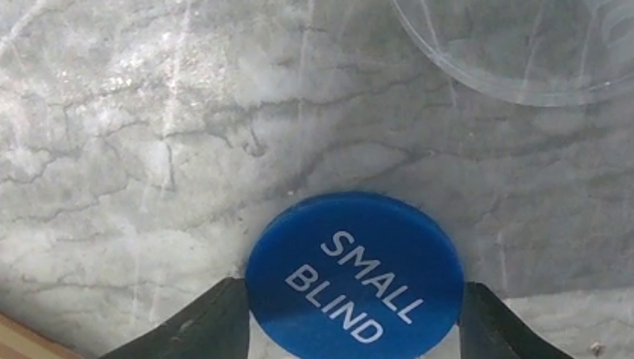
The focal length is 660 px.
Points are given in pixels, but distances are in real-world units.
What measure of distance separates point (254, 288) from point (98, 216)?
0.038 m

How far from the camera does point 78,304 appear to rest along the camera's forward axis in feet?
0.539

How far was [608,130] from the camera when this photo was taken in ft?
0.415

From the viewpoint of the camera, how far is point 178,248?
6.00 inches

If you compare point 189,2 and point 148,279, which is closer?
point 189,2

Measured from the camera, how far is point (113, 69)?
0.131 m

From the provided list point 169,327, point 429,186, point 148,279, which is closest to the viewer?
point 169,327

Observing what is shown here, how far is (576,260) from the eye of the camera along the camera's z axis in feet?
0.470

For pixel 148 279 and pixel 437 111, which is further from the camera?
pixel 148 279

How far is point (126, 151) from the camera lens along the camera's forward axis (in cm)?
14.0

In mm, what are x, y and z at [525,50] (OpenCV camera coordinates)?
(38, -23, 117)

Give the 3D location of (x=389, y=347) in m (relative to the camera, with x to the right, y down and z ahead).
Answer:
(0.017, 0.039, 0.149)

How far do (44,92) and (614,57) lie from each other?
0.109 m

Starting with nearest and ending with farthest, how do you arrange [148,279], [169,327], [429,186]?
[169,327] < [429,186] < [148,279]

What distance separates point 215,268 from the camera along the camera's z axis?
0.506ft

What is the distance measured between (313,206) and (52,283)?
6.9 cm

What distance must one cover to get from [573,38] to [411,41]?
2.9 cm

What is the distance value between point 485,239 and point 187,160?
0.217 feet

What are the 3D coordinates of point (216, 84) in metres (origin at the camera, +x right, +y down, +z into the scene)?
(-0.019, -0.018, 0.130)

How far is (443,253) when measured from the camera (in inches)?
5.52

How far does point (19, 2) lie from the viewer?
0.414 feet

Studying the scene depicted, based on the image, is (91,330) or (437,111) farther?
(91,330)

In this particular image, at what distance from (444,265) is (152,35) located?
75mm
